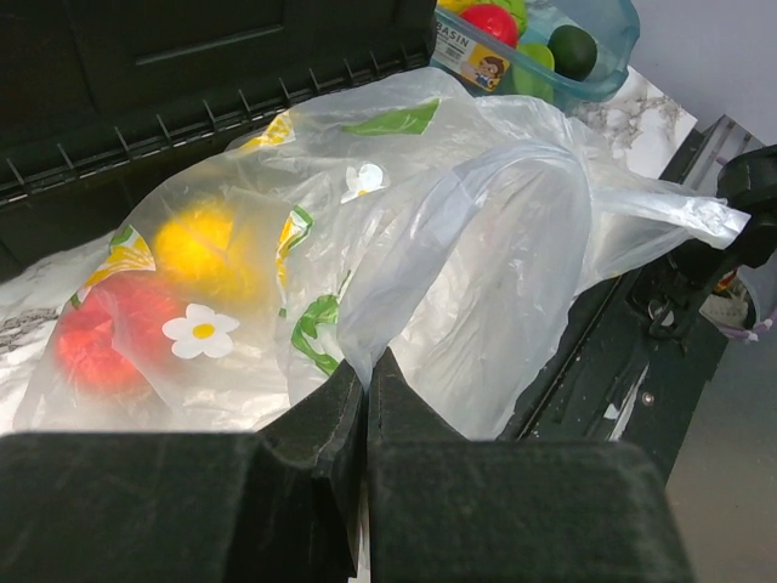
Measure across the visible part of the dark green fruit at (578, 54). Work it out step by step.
Actual size ≈ 6.2 cm
Endpoints: (547, 44), (596, 60)
Size in the image = √((596 − 547)² + (60 − 44)²) = 52 px
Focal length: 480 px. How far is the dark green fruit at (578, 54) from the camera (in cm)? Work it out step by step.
Depth = focal length × actual size / size in the image = 480 × 6.2 / 52 = 57.2 cm
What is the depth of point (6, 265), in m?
0.317
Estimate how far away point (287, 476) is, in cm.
4.2
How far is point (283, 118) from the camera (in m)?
0.289
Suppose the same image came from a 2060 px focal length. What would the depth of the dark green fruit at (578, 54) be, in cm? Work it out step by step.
Depth = focal length × actual size / size in the image = 2060 × 6.2 / 52 = 245.6 cm
